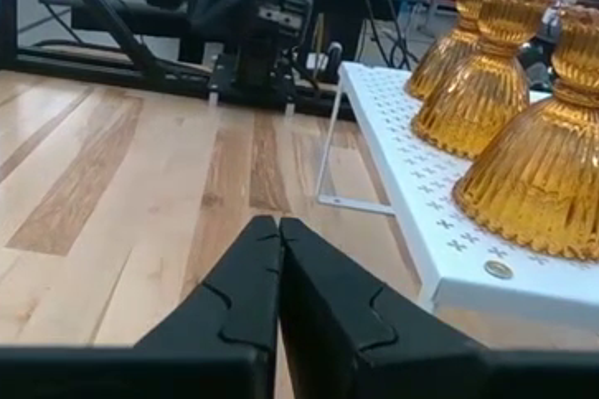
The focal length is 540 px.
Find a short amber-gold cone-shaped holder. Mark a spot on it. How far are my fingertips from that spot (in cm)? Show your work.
Where the fingertips would meet: at (279, 240), depth ~ 10.9 cm
Short amber-gold cone-shaped holder: at (540, 192), depth ~ 21.3 cm
Forward = object depth - fingertip depth = 21.3 - 10.9 = 10.4 cm
Right of the fingertips ~ 11.4 cm
Down from the fingertips ~ -0.1 cm
Straight-line distance = sqrt(forward**2 + right**2 + down**2) = sqrt(10.4**2 + 11.4**2 + (-0.1)**2) = 15.4 cm
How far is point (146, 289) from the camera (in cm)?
36.8
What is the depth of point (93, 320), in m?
0.34
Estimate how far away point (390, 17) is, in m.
1.15
